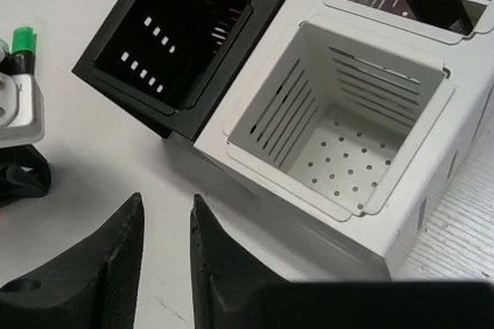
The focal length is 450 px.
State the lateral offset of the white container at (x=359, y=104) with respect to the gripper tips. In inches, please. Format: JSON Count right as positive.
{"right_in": 4.7}
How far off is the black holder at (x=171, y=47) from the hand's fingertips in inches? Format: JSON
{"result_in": 8.3}
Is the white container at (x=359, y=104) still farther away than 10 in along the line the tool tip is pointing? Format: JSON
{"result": false}
